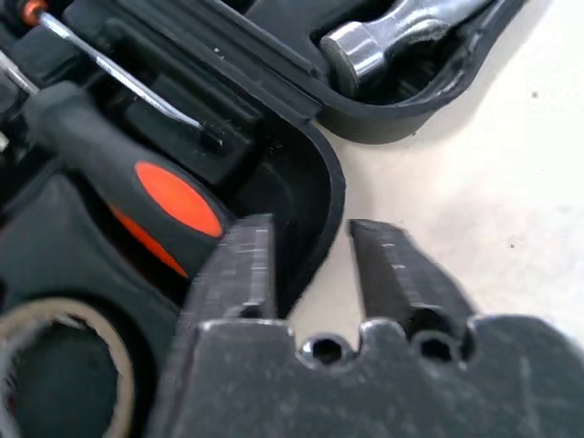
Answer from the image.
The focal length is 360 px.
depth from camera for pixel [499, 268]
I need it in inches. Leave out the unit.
4.6
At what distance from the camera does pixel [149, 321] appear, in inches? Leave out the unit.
3.5
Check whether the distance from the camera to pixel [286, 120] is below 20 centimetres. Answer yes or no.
yes
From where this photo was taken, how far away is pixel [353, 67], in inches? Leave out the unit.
4.6
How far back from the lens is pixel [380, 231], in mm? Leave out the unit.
83
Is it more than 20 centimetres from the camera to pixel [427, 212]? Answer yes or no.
no
